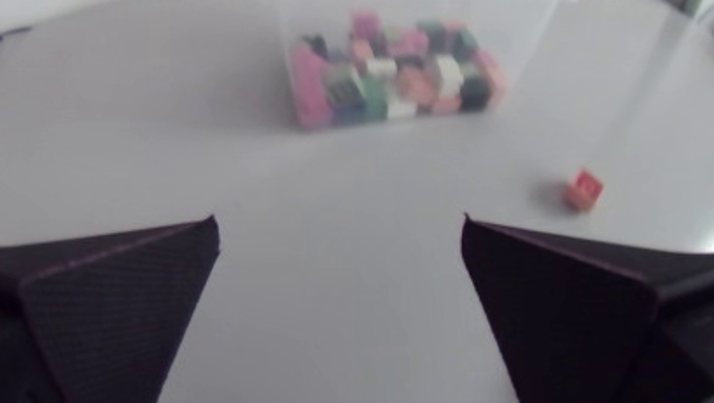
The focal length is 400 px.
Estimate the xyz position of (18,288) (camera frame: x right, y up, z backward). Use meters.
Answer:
(-0.044, -0.014, -0.038)

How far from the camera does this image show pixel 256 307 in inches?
11.70

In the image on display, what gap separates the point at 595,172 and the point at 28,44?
863 mm

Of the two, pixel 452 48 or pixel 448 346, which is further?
pixel 452 48

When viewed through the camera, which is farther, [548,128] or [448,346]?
[548,128]

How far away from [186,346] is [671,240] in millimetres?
478

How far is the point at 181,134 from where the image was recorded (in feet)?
1.26

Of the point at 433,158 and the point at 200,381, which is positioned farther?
the point at 433,158

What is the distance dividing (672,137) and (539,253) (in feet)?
1.76

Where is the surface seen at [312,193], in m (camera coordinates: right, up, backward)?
(-0.040, 0.007, -0.356)

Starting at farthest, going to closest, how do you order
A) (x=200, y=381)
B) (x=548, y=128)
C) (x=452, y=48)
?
(x=548, y=128)
(x=452, y=48)
(x=200, y=381)

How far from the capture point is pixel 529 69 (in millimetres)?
472

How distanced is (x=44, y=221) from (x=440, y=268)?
38.2 centimetres

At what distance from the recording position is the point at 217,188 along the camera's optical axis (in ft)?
1.16

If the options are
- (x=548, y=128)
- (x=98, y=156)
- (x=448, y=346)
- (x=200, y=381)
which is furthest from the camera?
(x=548, y=128)

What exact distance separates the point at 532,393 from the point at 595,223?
34.0 centimetres

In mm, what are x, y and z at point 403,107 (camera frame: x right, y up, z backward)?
(47, 94, -390)

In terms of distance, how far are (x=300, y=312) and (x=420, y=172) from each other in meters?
0.17

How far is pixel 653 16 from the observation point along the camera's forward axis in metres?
0.62

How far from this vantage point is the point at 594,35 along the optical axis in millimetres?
538

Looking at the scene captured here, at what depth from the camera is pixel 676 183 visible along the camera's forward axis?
377 mm

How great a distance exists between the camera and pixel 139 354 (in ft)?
0.22

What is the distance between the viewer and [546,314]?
0.233 feet
